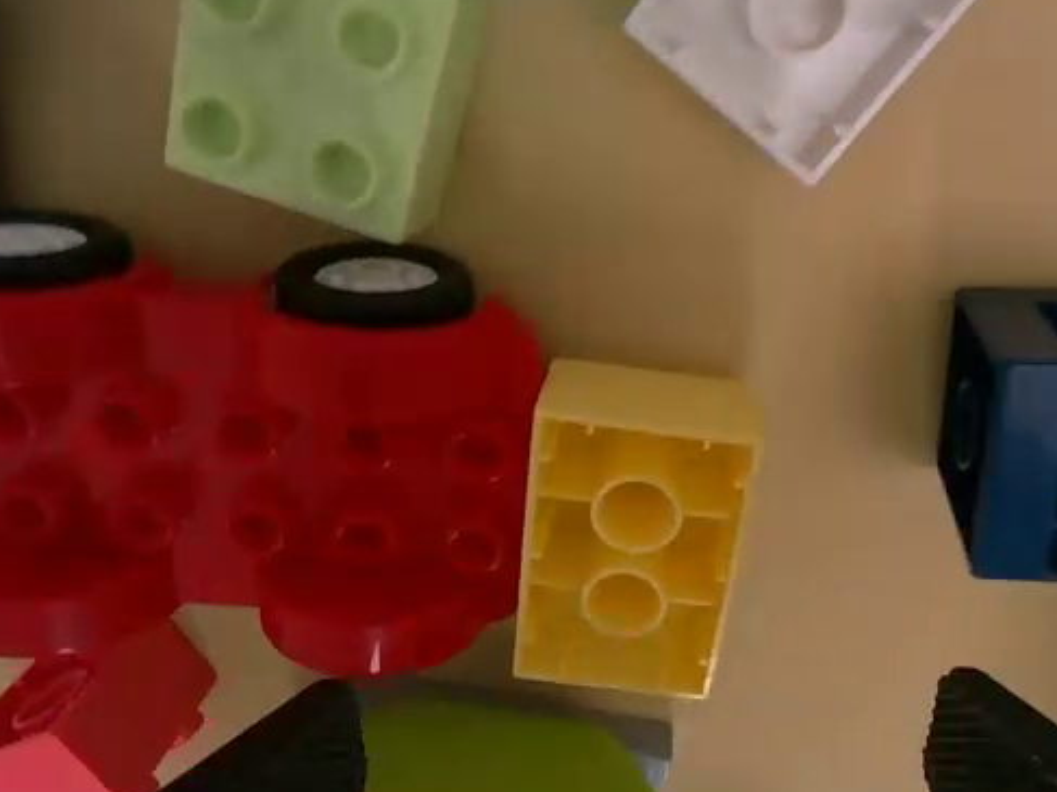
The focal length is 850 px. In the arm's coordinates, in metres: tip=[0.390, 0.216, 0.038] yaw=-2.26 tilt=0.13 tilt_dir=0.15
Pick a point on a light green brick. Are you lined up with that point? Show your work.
Light green brick: pixel (324, 74)
Where the gripper would land: (669, 559)
Offset right in the image ≈ -0.042 m
Offset up in the image ≈ 0.068 m
Image right, in the arm's axes = (cos(yaw), sin(yaw)) = (cos(-2.26), sin(-2.26)) = (-0.636, -0.772)
Image up, in the arm's axes = (-sin(yaw), cos(yaw)) = (0.772, -0.636)
Move = offset right × image right + offset up × image up = -0.042 × (-0.636, -0.772) + 0.068 × (0.772, -0.636) = (0.079, -0.011) m
Target = tip + move = (0.390, 0.216) + (0.079, -0.011) = (0.469, 0.205) m
Length of the move = √(0.079² + (-0.011)²) = 0.080 m
Lined up (within 0.02 m)? 0.080 ≥ 0.02, so no
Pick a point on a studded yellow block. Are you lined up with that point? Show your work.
Studded yellow block: pixel (641, 469)
Where the gripper would land: (669, 559)
Offset right in the image ≈ -0.004 m
Offset up in the image ≈ 0.016 m
Image right, in the arm's axes = (cos(yaw), sin(yaw)) = (cos(-2.26), sin(-2.26)) = (-0.636, -0.772)
Image up, in the arm's axes = (-sin(yaw), cos(yaw)) = (0.772, -0.636)
Move = offset right × image right + offset up × image up = -0.004 × (-0.636, -0.772) + 0.016 × (0.772, -0.636) = (0.015, -0.007) m
Target = tip + move = (0.390, 0.216) + (0.015, -0.007) = (0.405, 0.209) m
Length of the move = √(0.015² + (-0.007)²) = 0.017 m
Lined up (within 0.02 m)? 0.017 < 0.02, so yes
